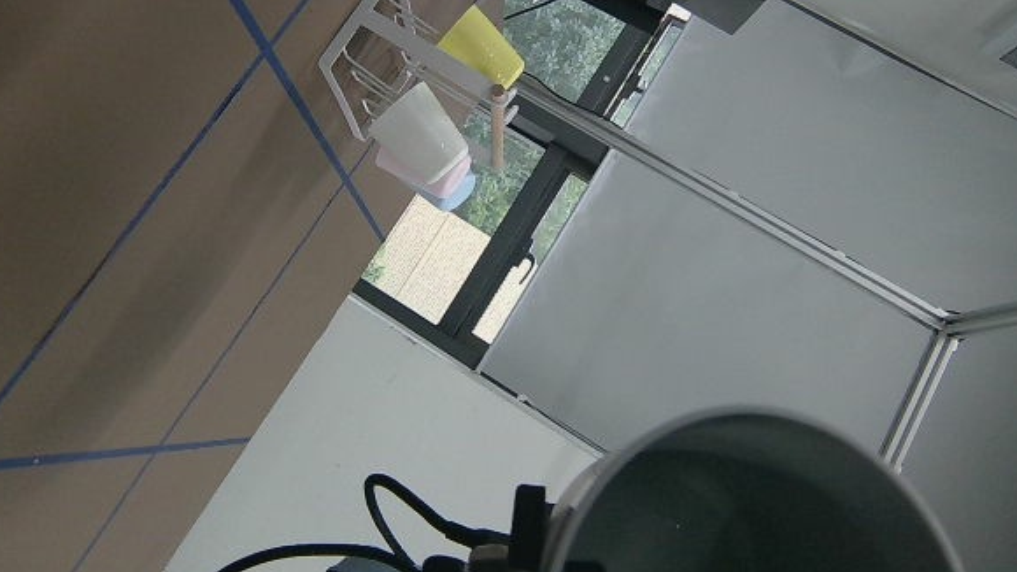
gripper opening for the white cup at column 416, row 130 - 0.08m
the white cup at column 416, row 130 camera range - 0.78m
